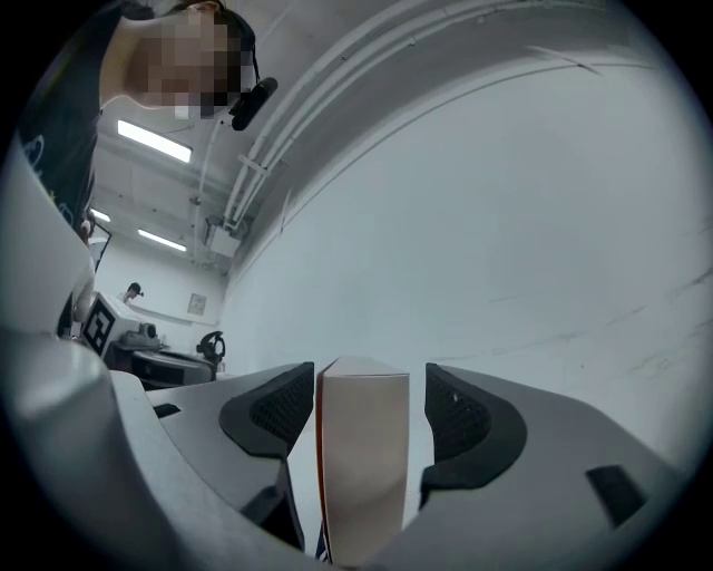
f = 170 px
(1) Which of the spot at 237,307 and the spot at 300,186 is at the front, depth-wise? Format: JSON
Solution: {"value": "spot at 300,186"}
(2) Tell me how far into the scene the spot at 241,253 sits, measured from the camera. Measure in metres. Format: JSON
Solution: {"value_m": 3.05}
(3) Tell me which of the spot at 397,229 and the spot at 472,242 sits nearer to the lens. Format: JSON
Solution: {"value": "spot at 472,242"}
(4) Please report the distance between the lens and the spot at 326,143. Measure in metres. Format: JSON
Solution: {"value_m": 1.51}
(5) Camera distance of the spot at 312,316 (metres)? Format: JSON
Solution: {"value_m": 0.74}
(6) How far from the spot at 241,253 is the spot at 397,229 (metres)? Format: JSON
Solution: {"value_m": 3.63}
